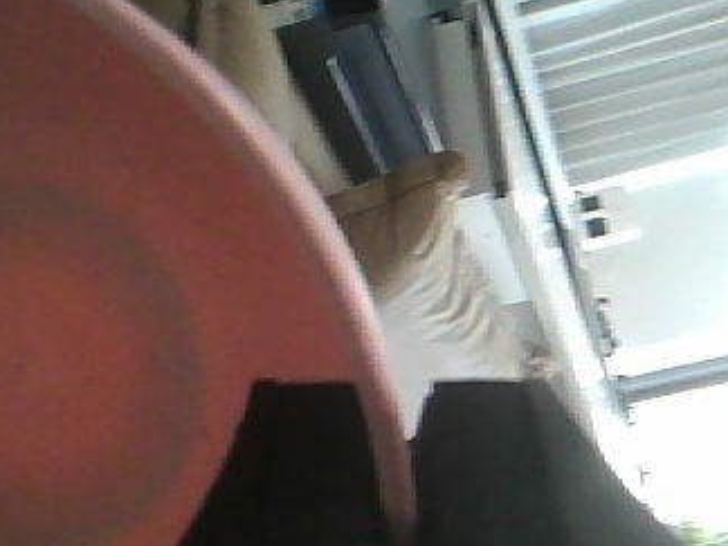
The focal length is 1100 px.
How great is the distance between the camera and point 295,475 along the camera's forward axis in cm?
10.5

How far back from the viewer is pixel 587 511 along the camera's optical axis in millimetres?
95

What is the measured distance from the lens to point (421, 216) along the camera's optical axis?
1512 mm

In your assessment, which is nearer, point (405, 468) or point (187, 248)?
point (405, 468)

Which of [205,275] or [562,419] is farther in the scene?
[205,275]

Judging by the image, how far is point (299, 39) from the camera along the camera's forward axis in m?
1.77

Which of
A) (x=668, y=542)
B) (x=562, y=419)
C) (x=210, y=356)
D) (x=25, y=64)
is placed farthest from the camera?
(x=210, y=356)

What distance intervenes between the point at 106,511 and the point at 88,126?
0.06m

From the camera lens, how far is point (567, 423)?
0.368 ft

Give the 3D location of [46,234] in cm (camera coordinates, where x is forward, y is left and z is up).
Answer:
(16.9, 4.8, 0.6)

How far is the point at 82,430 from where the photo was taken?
176 millimetres

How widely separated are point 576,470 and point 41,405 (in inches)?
4.03

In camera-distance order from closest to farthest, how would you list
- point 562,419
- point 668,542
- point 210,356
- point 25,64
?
point 668,542, point 562,419, point 25,64, point 210,356

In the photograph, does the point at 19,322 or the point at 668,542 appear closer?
the point at 668,542

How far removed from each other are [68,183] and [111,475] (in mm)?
47

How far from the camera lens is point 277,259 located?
0.15 m

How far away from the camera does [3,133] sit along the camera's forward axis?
0.522ft

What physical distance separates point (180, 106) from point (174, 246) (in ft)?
0.10

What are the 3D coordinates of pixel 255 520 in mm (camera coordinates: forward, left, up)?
(99, 9, -21)

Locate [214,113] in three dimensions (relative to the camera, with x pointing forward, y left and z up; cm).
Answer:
(11.3, 1.5, 1.6)

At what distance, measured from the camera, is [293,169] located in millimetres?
116

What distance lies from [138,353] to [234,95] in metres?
0.07
